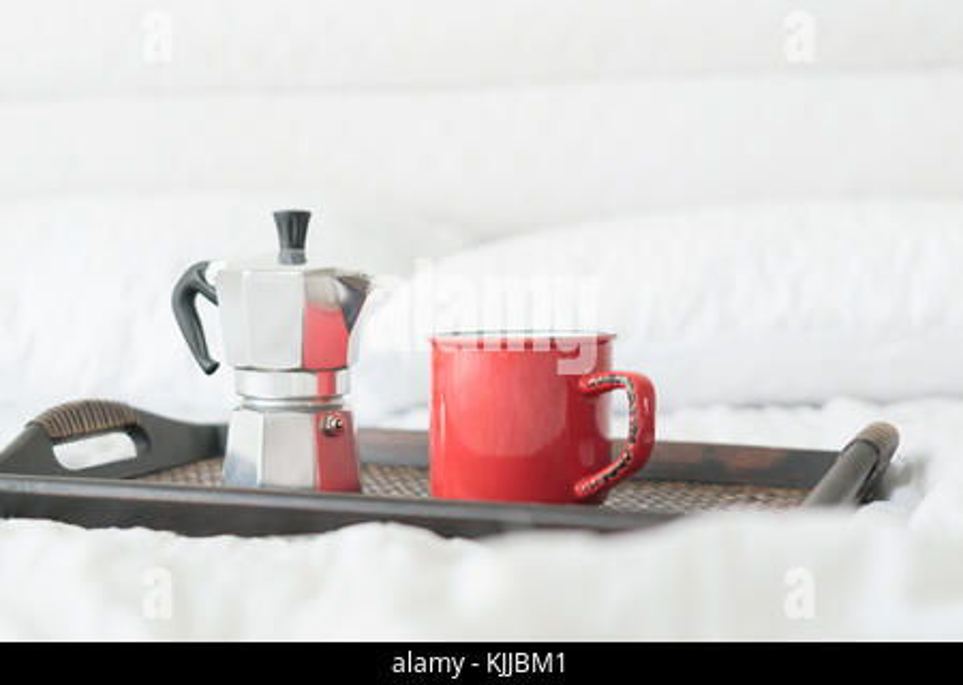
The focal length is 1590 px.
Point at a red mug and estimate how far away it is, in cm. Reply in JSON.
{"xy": [533, 418], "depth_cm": 75.5}
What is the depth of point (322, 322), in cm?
80.4
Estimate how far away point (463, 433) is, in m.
0.767
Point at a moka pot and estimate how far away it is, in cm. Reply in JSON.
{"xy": [283, 362], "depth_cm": 80.1}
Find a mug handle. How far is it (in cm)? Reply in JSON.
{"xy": [636, 429], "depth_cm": 73.9}
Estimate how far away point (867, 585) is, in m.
0.562
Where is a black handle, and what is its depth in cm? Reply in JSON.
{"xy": [191, 315], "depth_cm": 82.8}
